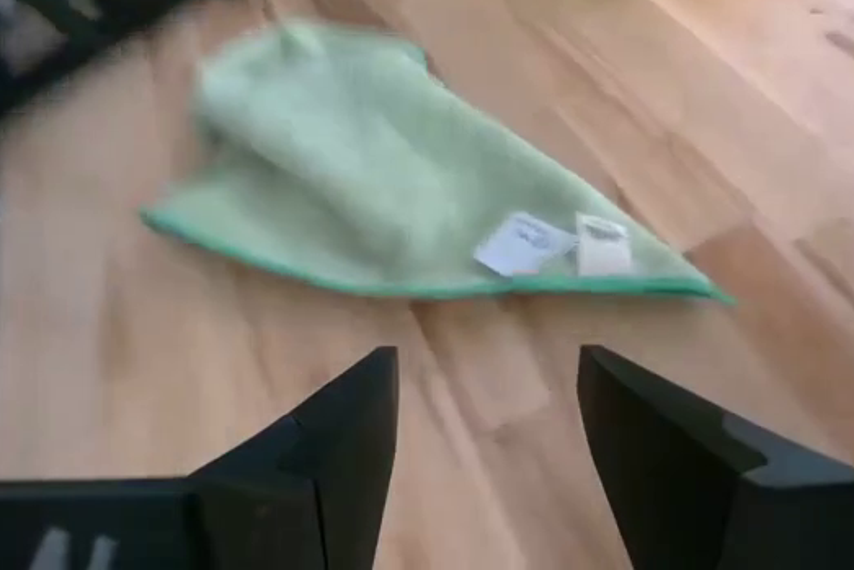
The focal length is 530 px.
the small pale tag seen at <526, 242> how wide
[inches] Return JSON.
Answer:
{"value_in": 1.4}
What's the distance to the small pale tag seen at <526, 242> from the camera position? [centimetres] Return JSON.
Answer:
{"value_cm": 28.2}
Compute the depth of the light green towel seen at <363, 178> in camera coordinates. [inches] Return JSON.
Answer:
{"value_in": 12.8}
